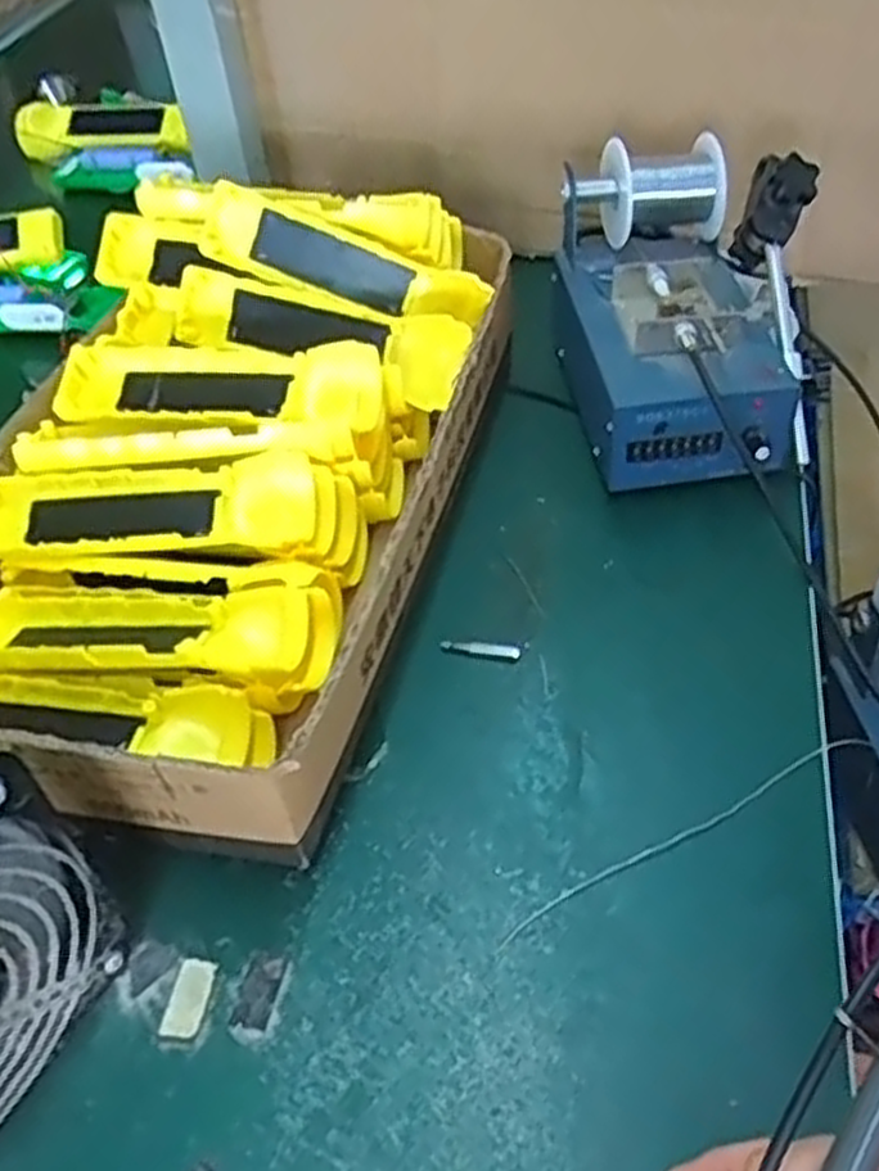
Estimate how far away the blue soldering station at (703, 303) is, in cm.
62.3
